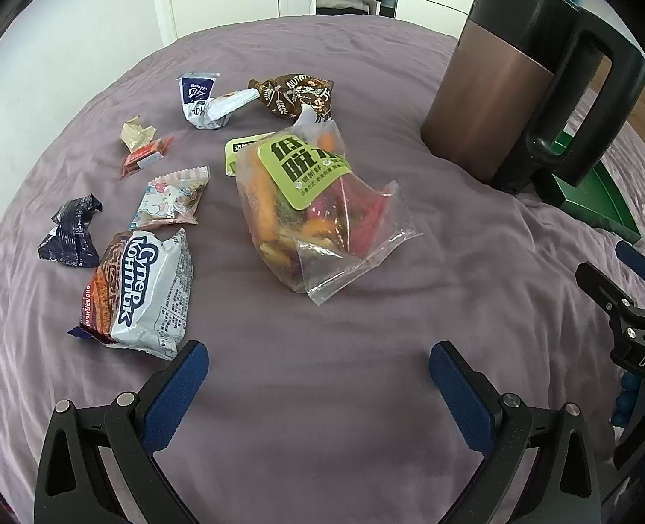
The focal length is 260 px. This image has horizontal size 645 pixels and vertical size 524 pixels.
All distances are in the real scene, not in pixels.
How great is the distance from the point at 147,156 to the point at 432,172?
0.915 feet

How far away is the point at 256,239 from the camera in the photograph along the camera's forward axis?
14.3 cm

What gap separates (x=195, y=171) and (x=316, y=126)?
0.104 meters

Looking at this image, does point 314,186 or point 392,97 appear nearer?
point 314,186

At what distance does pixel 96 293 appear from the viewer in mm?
113

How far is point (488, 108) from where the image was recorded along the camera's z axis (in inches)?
6.91

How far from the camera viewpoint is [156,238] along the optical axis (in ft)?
0.445

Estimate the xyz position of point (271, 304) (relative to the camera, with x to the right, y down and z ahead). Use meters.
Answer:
(-0.029, 0.024, 0.146)

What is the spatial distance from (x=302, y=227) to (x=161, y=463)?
0.149m

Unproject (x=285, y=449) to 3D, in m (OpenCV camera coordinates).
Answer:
(-0.018, 0.093, 0.106)

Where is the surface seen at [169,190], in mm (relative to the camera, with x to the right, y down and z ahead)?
(-109, -52, 160)

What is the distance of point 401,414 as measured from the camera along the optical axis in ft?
0.382

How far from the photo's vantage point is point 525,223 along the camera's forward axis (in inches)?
7.81

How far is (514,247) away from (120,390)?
12.02 inches

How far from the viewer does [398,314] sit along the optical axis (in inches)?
5.73

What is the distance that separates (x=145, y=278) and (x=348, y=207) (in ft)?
0.374

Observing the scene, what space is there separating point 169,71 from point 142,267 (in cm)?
50.8

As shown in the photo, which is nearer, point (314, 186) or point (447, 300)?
point (314, 186)

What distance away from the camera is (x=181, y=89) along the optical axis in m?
0.235

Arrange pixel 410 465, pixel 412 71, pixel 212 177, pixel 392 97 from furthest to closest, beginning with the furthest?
pixel 412 71 > pixel 392 97 > pixel 212 177 > pixel 410 465

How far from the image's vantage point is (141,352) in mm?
121

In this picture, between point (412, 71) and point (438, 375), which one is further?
point (412, 71)

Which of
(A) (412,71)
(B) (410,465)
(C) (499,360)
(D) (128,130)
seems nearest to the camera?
(B) (410,465)
